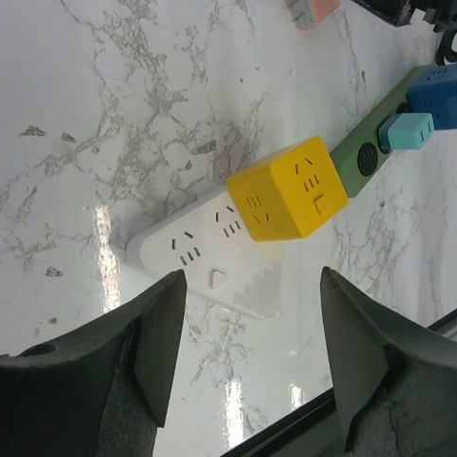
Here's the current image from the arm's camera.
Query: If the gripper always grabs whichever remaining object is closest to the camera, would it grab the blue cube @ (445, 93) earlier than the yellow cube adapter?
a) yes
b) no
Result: b
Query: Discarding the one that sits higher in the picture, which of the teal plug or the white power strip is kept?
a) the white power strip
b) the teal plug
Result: a
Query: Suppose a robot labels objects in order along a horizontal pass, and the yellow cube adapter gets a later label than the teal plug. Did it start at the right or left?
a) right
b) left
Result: a
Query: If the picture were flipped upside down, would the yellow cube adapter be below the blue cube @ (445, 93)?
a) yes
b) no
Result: b
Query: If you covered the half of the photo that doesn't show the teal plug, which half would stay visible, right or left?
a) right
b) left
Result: a
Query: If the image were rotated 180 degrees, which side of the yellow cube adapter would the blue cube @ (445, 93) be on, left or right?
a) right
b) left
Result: b
